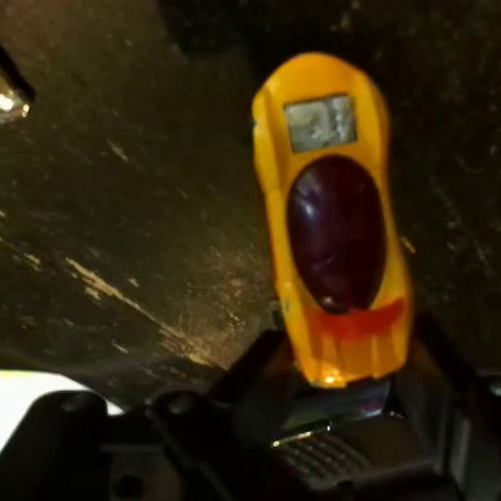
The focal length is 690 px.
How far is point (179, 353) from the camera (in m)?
0.268
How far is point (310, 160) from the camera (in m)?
0.138
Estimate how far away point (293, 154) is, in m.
0.141
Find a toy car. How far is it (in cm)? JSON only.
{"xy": [334, 219], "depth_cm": 13.7}
